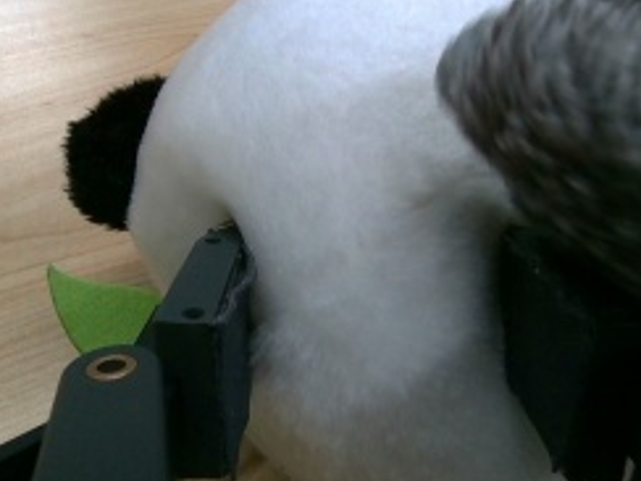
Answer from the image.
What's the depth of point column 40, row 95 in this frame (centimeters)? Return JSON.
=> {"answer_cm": 20.9}
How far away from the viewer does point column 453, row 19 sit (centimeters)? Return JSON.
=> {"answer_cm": 9.3}
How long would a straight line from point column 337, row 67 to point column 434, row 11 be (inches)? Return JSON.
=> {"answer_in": 0.8}
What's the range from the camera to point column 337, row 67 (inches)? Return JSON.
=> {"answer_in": 3.6}
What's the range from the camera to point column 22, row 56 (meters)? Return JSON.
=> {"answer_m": 0.218}
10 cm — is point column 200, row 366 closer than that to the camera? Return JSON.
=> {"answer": true}
